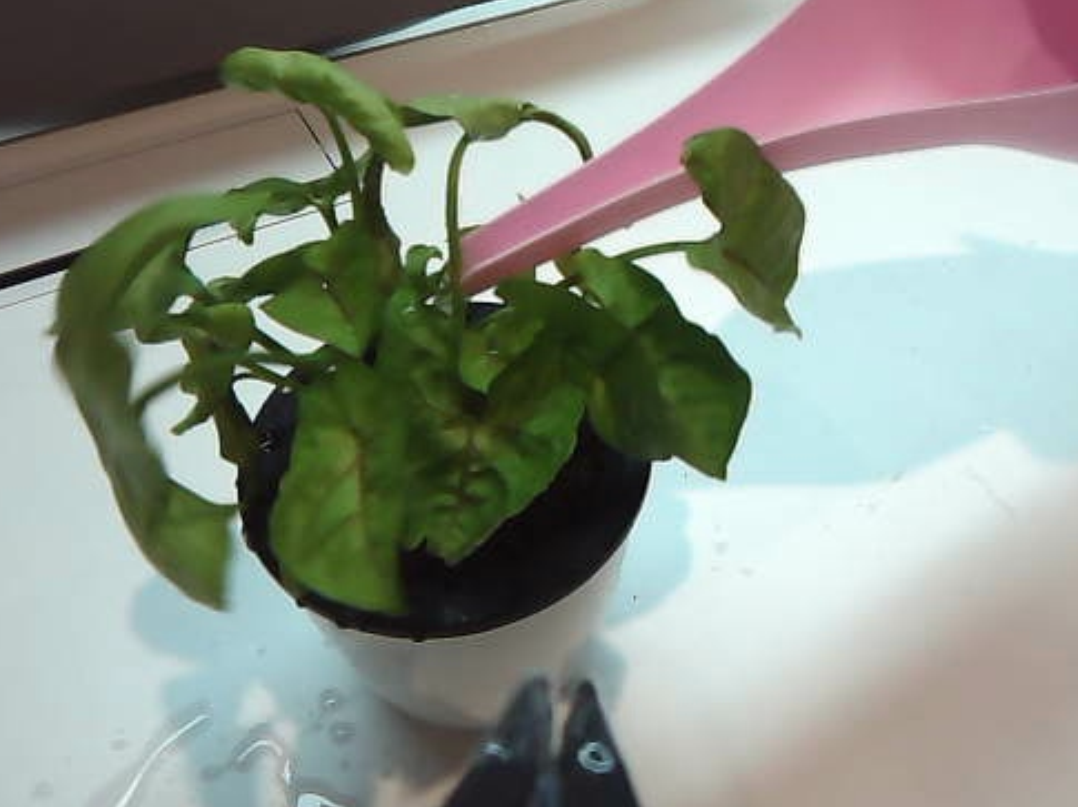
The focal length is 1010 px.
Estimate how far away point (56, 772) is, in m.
0.374
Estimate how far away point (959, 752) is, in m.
0.395
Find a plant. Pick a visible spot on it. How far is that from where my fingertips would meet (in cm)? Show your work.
Where the fingertips would meet: at (560, 718), depth ≈ 9.5 cm
Plant: at (441, 412), depth ≈ 24.5 cm
Ahead = object depth - fingertip depth = 24.5 - 9.5 = 15.0 cm
Right of the fingertips ≈ -4.4 cm
Down from the fingertips ≈ -1.4 cm
Distance = sqrt(ahead^2 + right^2 + down^2) = sqrt(15.0^2 + (-4.4)^2 + (-1.4)^2) = 15.7 cm
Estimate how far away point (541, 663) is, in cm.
33.8
